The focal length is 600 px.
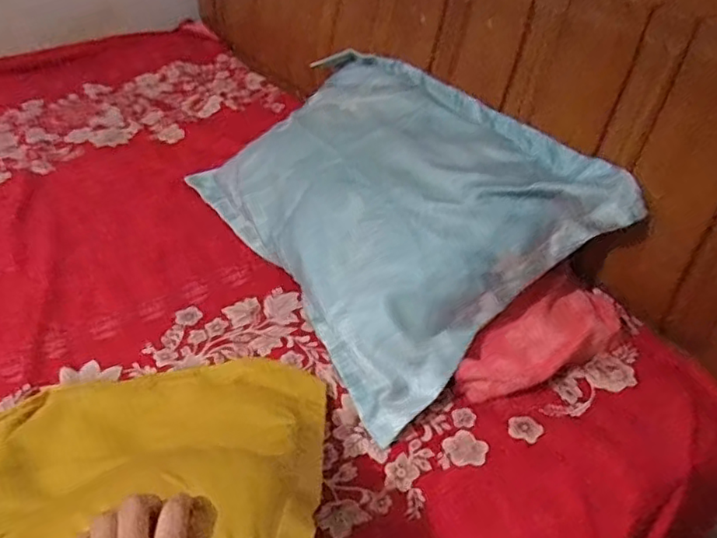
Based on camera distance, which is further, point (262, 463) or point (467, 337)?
point (467, 337)

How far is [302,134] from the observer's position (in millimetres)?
1058

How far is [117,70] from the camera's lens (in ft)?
5.32

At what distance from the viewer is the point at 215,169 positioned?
1.22 meters

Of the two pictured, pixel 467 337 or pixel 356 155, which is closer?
pixel 467 337

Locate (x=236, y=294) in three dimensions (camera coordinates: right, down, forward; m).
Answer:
(-0.199, 0.041, 0.974)

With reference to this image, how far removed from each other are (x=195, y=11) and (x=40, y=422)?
54.38 inches

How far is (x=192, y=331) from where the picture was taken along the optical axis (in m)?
0.91

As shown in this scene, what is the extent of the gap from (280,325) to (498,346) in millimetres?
328

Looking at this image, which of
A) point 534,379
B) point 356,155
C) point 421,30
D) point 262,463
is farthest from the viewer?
point 421,30

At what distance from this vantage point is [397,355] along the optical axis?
78.8cm

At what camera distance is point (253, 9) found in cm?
154.4

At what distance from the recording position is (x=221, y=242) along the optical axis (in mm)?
1078

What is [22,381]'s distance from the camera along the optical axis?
82.8cm

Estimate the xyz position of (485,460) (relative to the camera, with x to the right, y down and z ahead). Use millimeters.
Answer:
(156, 236, 735)

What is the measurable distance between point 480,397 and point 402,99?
52.7 centimetres

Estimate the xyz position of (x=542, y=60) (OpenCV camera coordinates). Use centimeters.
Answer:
(27.5, -31.2, 89.5)

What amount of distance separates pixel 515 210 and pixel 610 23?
0.912 feet

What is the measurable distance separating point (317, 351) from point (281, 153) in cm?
37.1

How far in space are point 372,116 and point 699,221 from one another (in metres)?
0.52

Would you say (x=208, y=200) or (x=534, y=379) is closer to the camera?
(x=534, y=379)

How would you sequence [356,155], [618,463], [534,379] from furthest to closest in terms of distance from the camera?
1. [356,155]
2. [534,379]
3. [618,463]

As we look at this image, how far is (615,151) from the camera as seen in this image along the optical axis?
832mm
